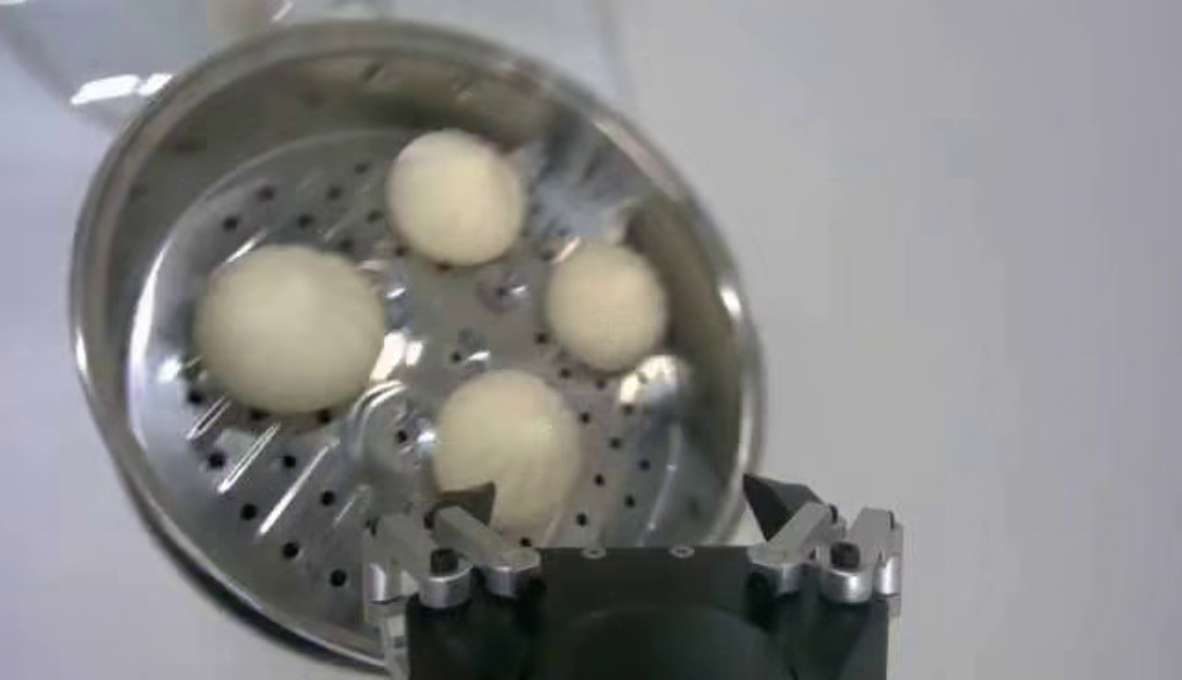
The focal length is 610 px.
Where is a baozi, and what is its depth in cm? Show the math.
Position in the image: (506, 444)
Opposite edges: (448, 401), (570, 491)
Size in pixels = sqrt((570 - 448)**2 + (491 - 401)**2) = 152 px
Real size ~ 7.2 cm
Depth = focal length * real size / size in pixels = 610 * 7.2 / 152 = 28.9 cm
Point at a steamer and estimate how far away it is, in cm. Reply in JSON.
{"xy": [109, 259], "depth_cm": 20.6}
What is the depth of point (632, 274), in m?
0.336
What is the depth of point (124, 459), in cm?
20.8
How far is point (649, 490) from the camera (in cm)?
34.1
